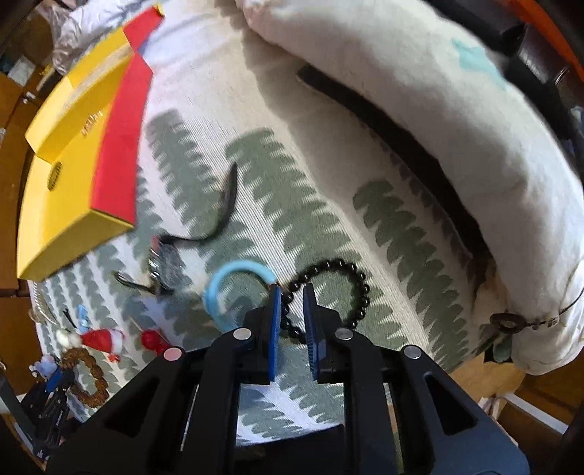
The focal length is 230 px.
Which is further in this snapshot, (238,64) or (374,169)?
(238,64)

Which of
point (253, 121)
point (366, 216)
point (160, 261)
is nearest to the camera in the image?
point (160, 261)

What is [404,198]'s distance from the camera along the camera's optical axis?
17.9 cm

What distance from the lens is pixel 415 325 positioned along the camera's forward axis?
15.5 centimetres

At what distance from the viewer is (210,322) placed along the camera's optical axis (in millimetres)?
173

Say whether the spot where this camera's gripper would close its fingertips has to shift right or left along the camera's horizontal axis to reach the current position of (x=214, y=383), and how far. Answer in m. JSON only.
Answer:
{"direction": "left", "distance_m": 0.023}

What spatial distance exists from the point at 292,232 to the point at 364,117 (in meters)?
0.135

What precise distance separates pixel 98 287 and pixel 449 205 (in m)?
0.382

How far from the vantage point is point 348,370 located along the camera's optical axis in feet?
0.199

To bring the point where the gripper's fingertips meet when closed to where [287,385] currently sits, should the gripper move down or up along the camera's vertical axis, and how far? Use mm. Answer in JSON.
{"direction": "down", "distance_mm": 90}

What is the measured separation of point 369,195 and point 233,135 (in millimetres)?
134

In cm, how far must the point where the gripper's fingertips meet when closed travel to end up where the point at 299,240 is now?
5.4

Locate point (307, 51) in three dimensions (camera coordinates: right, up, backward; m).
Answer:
(0.018, 0.171, -0.160)

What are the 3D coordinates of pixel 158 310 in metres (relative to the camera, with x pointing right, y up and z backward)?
(-0.122, -0.071, -0.179)

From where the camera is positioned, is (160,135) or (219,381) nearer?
(219,381)

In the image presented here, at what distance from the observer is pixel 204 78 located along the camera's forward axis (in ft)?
0.699

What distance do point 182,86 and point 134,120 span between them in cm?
7.5

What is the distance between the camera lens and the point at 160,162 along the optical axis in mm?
194

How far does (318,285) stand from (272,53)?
263mm

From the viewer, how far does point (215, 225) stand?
18.0 cm

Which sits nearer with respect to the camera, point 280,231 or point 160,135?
point 280,231

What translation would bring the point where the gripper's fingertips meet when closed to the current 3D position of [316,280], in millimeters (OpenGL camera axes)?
(20, 2, -38)

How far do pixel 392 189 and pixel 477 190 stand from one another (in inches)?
3.33

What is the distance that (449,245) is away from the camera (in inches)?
6.51

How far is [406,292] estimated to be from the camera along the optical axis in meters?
0.160

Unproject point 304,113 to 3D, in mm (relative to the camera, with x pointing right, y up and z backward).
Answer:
(16, 117, -197)

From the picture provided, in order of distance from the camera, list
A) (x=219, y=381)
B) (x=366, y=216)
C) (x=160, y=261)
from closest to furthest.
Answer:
1. (x=219, y=381)
2. (x=160, y=261)
3. (x=366, y=216)
